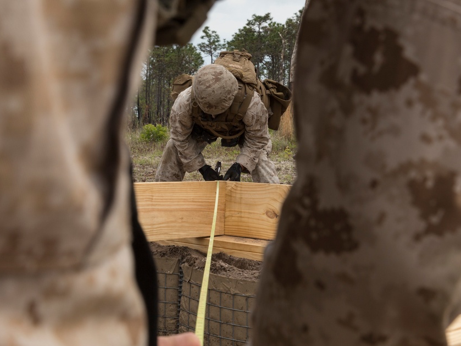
(1) Would a 0.8 feet slot accommodate the assault pack widthwise?
[A] No
[B] Yes
Solution: A
(2) what is distance between the assault pack at column 241, row 99 and the helmet camouflage cover at column 214, row 88
Solution: 1 foot
(3) Is the helmet camouflage cover's width under 2 feet?
[A] Yes
[B] No
Solution: A
(4) What's the distance to the helmet camouflage cover from the camera position?
[A] 9 feet
[B] 13 feet
Solution: B
